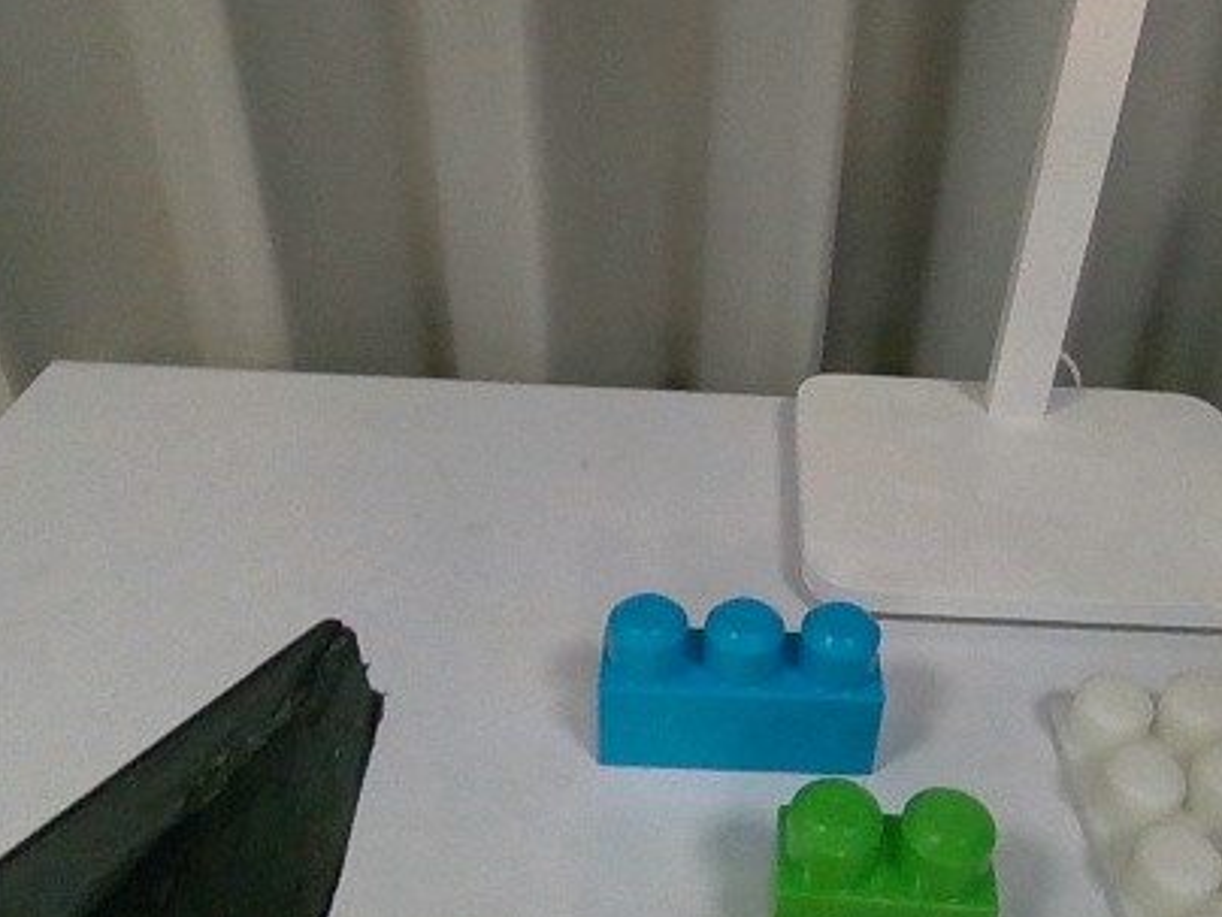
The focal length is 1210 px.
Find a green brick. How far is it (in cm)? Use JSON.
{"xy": [881, 894], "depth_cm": 34.4}
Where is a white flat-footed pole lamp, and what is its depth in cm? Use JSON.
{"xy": [1017, 497], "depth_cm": 55.4}
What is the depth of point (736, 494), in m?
0.573
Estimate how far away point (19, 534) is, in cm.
52.2
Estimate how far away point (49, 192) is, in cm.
65.9
